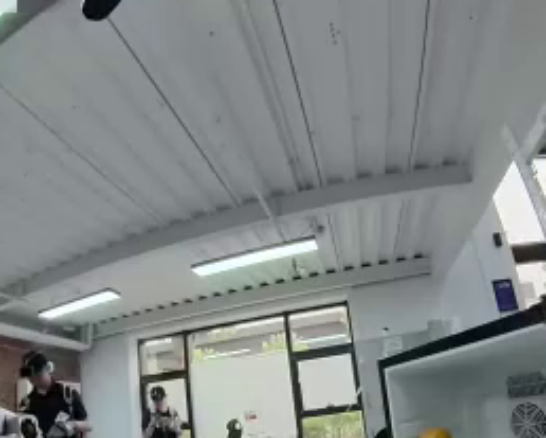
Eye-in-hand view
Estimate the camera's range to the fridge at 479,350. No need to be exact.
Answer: 39 cm
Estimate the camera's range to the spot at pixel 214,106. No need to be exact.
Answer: 205 cm
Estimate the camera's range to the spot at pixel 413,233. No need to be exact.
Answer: 347 cm
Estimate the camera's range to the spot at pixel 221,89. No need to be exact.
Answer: 195 cm
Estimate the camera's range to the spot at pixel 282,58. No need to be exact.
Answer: 182 cm
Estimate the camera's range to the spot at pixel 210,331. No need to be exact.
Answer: 409 cm
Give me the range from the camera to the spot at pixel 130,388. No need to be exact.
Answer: 383 cm
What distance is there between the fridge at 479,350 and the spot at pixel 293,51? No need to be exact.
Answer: 178 cm
